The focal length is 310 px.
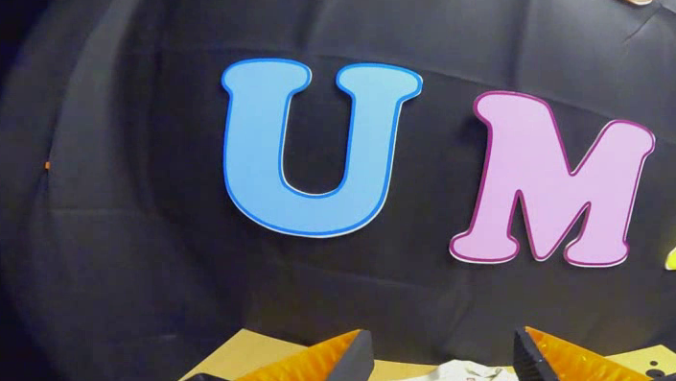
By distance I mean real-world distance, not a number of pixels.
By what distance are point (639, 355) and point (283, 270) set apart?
34.86 inches

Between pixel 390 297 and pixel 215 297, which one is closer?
pixel 390 297

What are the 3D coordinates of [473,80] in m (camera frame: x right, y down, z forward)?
(0.206, -0.208, 0.432)

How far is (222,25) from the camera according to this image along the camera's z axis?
20.77 inches

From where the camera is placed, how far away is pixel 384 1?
0.450m

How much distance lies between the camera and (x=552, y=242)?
1.374 feet

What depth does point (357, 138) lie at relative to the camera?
0.480 m

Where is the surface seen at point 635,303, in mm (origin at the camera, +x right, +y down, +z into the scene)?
(592, 288, 369)

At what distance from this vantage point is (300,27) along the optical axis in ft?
1.592

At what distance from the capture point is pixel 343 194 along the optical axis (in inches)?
19.60

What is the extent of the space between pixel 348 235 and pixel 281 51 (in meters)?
0.387

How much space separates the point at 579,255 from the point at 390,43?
1.784 feet

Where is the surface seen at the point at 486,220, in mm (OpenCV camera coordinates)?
(238, 56, 451)

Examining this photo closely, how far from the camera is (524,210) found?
431mm

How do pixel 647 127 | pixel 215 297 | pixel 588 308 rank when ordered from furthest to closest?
pixel 215 297 > pixel 588 308 > pixel 647 127

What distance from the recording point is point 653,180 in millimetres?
344

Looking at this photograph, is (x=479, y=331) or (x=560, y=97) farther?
(x=479, y=331)

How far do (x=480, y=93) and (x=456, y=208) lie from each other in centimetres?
22.0

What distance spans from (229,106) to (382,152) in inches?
11.94

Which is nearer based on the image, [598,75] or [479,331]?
[598,75]

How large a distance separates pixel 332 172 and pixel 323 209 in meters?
0.071

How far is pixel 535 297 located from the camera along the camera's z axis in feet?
1.450

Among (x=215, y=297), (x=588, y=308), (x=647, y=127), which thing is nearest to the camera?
(x=647, y=127)
